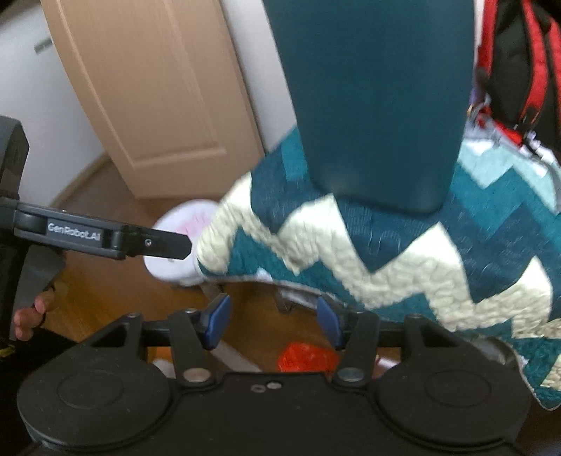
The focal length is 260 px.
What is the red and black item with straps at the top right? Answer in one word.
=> Backpack
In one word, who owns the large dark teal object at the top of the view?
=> Unknown
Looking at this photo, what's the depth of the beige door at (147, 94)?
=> About 0.729 m.
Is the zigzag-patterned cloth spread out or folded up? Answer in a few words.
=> Spread out
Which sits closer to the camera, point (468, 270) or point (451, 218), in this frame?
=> Point (468, 270).
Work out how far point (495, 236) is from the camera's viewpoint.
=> About 0.233 m.
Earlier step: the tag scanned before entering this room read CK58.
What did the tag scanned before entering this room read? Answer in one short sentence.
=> The tag read CK58.
